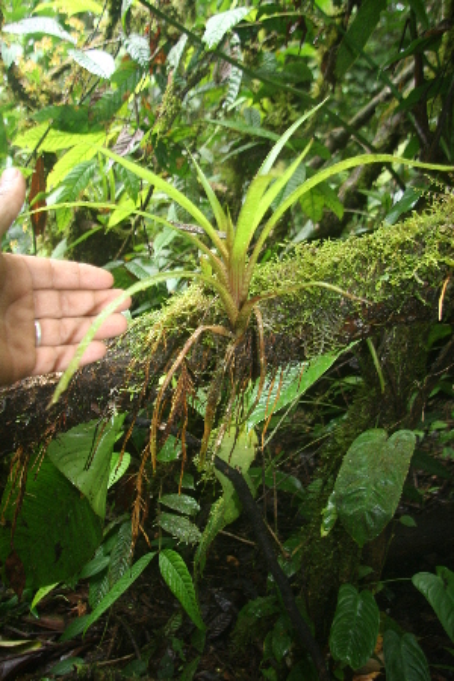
the broad green leaf @ (x=373, y=481) distance from viewpoint ... 55 cm
point-to-point distance the dry hanging leaf @ (x=34, y=194)–the broad green leaf @ (x=373, y=481) ... 59 cm
Euclidean distance the brown hanging root @ (x=170, y=377) to point (x=371, y=559) ... 43 cm
measured depth of the dry hanging leaf @ (x=34, y=194) ... 84 cm
closest between point (x=368, y=500) and the brown hanging root @ (x=170, y=377) ... the brown hanging root @ (x=170, y=377)
which farther point (x=250, y=341) vs point (x=371, y=559) ... point (x=371, y=559)
point (x=70, y=544) depth estimate ... 64 cm
